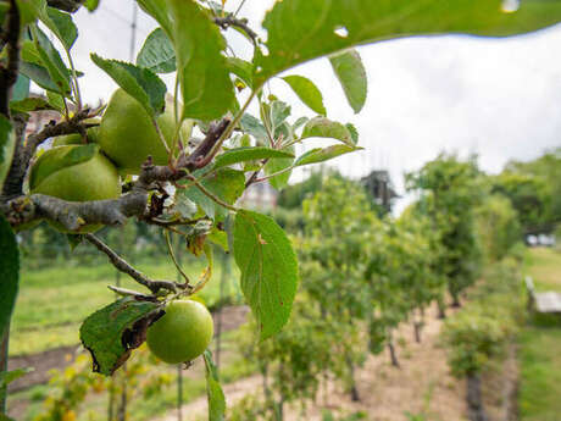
In this image, is the green leaf at (265,270) narrower than 20 mm? Write 1 for yes and 0 for no.
0

The green apple at (135,133): how wide (mm)? Number only.
63

If you measured straight from the green leaf at (265,270) to the green apple at (135,133) with a ruler, what would you get (mm)? Number only.
138

how big is the green leaf at (265,270) lengthwise
In mm, please. Number only.
92

